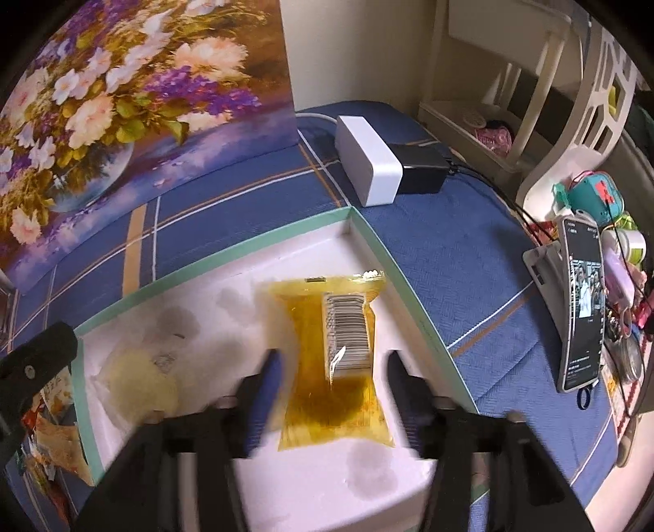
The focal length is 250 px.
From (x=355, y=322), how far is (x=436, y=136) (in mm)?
399

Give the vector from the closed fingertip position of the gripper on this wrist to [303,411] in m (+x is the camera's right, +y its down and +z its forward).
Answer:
(-0.015, 0.028, -0.010)

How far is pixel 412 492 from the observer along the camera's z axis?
122 mm

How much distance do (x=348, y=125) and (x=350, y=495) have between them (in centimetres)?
31.8

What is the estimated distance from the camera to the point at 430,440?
6.6cm

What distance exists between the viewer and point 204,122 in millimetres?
210

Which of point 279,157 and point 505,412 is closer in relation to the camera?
point 505,412

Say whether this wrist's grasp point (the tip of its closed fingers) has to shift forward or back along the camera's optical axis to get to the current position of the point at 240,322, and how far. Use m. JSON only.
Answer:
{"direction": "forward", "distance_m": 0.047}

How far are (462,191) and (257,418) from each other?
288 mm

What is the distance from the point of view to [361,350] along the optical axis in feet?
0.404

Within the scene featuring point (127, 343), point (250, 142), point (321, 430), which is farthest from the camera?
point (250, 142)

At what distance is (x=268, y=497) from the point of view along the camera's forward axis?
12.1 cm

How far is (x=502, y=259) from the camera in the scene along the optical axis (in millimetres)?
204

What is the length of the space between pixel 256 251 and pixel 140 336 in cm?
12.8

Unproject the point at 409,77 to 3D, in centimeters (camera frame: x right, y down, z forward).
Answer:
(14.1, -37.6, 31.6)

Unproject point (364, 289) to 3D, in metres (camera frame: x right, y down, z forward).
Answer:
(0.019, 0.001, 0.143)

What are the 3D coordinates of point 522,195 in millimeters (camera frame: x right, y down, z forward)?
(233, -112, 224)

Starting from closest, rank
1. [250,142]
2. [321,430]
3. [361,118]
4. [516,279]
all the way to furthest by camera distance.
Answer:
[321,430] → [516,279] → [361,118] → [250,142]

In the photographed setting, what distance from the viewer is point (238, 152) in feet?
0.839

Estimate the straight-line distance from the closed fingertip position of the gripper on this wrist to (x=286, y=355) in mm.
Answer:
49

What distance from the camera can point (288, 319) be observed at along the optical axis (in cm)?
17.8

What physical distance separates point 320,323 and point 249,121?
24.9 cm

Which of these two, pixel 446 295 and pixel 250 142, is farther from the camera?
pixel 250 142

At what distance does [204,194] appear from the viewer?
0.795 ft

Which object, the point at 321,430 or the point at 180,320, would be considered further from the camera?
the point at 180,320

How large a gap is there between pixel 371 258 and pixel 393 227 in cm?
4.9

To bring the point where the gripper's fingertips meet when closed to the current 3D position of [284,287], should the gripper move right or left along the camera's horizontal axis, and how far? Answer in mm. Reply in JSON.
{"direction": "left", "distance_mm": 31}
